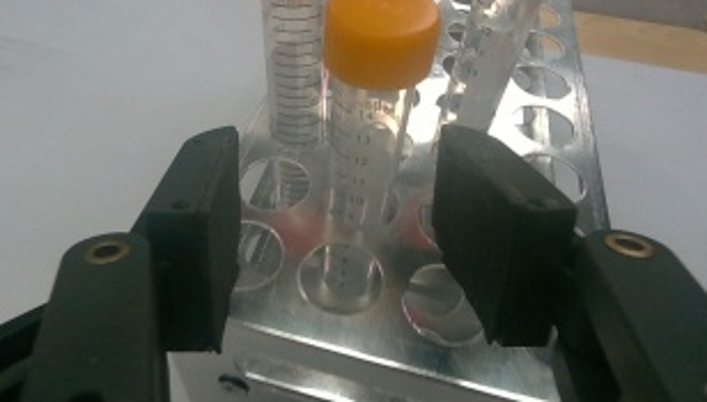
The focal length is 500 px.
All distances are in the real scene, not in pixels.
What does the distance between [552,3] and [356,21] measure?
0.159 m

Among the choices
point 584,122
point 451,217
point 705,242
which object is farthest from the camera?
point 705,242

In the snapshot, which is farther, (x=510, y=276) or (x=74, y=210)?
(x=74, y=210)

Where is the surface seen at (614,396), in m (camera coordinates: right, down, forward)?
(0.034, 0.025, 0.070)

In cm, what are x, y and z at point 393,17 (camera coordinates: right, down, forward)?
(0.7, -3.2, 8.5)

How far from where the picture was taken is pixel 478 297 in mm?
89

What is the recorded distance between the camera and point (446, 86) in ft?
0.546

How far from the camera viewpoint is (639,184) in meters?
0.257

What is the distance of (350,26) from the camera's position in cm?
8.3

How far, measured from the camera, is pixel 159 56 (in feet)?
0.937

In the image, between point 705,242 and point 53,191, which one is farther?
point 705,242

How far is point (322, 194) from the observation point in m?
0.130

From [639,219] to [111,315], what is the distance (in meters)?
0.243

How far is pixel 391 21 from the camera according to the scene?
84 mm

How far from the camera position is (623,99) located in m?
0.301

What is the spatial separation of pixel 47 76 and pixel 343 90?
0.246m

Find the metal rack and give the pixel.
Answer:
(506, 354)

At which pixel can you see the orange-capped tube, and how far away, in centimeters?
[373, 113], 9.6 centimeters

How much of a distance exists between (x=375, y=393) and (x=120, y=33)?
27.7 centimetres
